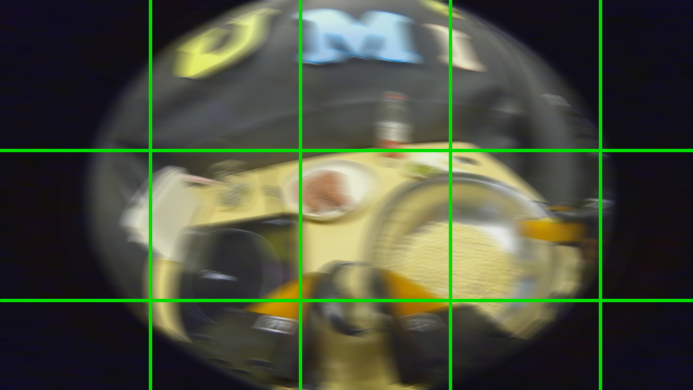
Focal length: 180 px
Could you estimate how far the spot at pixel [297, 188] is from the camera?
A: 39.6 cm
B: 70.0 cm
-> A
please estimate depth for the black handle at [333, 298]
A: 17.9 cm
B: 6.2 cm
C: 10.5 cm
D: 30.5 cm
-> C
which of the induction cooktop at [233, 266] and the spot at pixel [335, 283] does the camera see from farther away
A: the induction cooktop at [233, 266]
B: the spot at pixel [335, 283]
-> A
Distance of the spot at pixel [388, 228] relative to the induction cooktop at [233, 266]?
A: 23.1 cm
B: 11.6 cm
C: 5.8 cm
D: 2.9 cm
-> A
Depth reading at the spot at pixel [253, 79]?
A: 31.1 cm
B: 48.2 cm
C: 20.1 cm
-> A
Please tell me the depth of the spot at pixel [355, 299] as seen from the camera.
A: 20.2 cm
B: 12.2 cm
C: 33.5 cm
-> A
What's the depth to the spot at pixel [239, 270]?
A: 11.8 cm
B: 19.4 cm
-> B
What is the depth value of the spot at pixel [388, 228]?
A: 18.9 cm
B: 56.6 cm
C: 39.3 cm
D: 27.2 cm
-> A
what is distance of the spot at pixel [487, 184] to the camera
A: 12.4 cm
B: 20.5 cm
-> B
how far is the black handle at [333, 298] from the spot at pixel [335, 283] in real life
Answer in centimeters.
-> 1.5 cm
